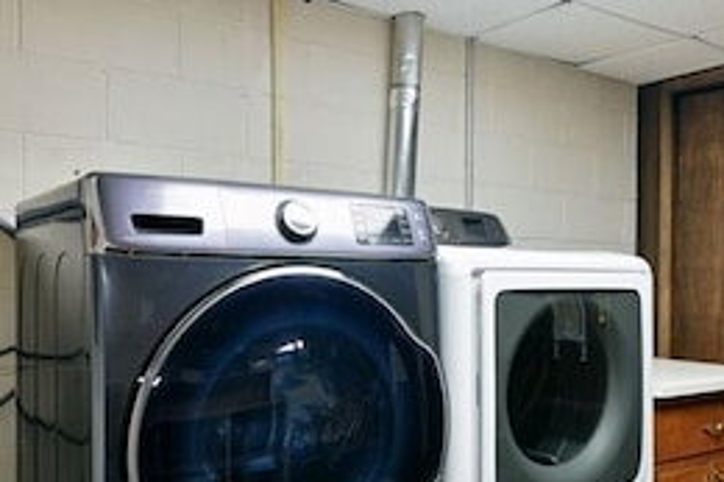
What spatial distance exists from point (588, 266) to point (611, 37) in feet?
3.92

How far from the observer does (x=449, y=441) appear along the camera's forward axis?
1.79 m

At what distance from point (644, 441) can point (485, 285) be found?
0.75 m

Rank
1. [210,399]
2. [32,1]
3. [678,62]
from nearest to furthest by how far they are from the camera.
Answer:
[210,399] < [32,1] < [678,62]

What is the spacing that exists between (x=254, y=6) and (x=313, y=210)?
112 cm

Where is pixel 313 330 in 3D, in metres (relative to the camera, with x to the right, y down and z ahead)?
(-0.09, 0.18, 1.58)

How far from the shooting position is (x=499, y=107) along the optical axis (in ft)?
10.0

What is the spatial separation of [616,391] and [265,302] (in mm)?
1127

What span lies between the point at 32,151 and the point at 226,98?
573 mm

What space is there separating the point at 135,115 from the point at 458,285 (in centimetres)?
107

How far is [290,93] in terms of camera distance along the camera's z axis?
255cm

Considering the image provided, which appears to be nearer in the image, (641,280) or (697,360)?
(641,280)

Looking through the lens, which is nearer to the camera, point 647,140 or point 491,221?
point 491,221

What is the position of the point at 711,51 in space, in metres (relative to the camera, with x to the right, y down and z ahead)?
(1.38, -0.74, 2.97)

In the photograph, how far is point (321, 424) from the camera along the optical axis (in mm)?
1585

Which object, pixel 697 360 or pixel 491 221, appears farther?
pixel 697 360

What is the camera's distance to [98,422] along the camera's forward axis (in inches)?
53.2

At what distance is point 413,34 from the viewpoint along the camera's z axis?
8.80 feet

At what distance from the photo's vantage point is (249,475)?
1.49 meters

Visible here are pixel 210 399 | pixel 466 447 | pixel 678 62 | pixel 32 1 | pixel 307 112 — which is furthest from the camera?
pixel 678 62

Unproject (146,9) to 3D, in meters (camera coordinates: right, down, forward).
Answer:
(-0.59, -0.65, 2.31)

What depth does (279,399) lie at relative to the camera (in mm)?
1533

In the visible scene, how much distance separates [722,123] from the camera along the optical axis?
10.5 ft
